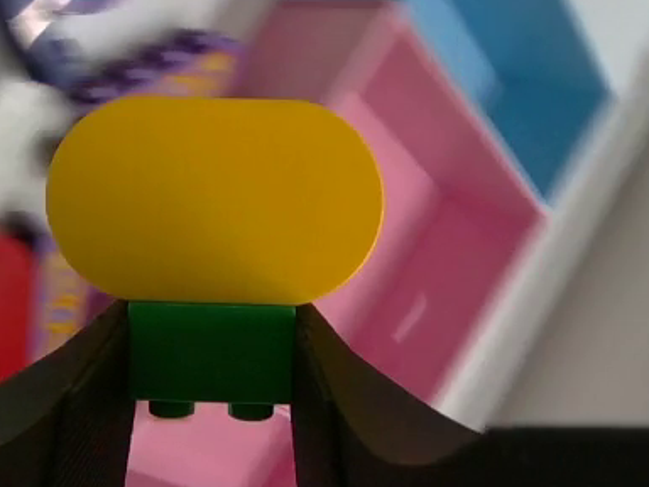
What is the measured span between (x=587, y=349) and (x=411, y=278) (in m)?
0.223

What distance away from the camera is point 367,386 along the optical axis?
0.095 meters

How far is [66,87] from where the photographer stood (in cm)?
23.7

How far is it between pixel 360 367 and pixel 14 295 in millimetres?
164

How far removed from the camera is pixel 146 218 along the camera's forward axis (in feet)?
0.389

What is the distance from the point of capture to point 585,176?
526mm

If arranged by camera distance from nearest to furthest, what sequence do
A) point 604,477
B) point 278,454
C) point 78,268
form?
point 604,477 → point 78,268 → point 278,454

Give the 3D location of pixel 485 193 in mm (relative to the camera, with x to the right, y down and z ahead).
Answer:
(85, -27, 368)

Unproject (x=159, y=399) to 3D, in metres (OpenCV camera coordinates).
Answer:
(-0.032, 0.030, 0.124)

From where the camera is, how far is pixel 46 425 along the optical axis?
0.244ft

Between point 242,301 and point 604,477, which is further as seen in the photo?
point 242,301

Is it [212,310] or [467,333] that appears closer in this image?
[212,310]

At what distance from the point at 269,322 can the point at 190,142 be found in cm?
3.7

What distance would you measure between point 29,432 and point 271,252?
0.197 ft

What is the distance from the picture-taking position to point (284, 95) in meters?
0.252

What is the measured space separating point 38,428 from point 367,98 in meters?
0.285

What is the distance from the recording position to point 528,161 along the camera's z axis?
1.238 ft

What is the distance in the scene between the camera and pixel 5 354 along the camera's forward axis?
0.226m

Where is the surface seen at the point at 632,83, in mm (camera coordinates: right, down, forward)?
(232, -121, 529)

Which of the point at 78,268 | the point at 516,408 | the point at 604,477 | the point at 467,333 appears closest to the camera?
the point at 604,477

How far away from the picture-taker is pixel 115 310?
127 mm

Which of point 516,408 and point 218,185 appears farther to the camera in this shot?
point 516,408
